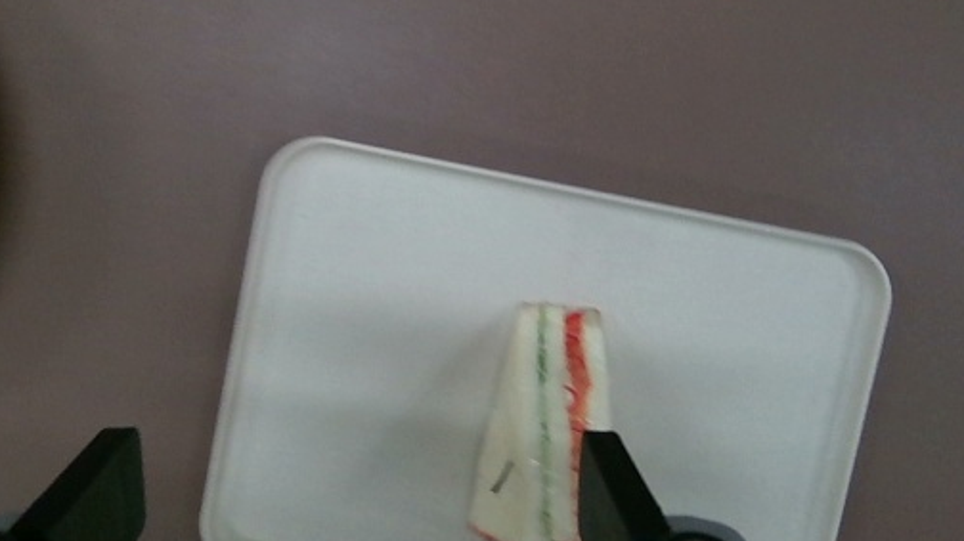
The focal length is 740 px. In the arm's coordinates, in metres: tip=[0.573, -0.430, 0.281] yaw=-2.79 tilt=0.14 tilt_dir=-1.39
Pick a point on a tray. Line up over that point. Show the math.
Tray: pixel (393, 260)
Spot straight below the gripper: (388, 281)
Gap right in the picture ≈ 0.004 m
Gap up in the picture ≈ 0.013 m
Picture right, in the arm's axes = (cos(yaw), sin(yaw)) = (cos(-2.79), sin(-2.79)) = (-0.939, -0.344)
Picture up, in the arm's axes = (-sin(yaw), cos(yaw)) = (0.344, -0.939)
Move = gap right · picture right + gap up · picture up = 0.004 · (-0.939, -0.344) + 0.013 · (0.344, -0.939) = (0.001, -0.014) m
Target = tip + move = (0.573, -0.430) + (0.001, -0.014) = (0.574, -0.444) m
Distance to move = √(0.001² + (-0.014)²) = 0.014 m
Lined up already (within 0.02 m)? 0.014 < 0.02, so yes
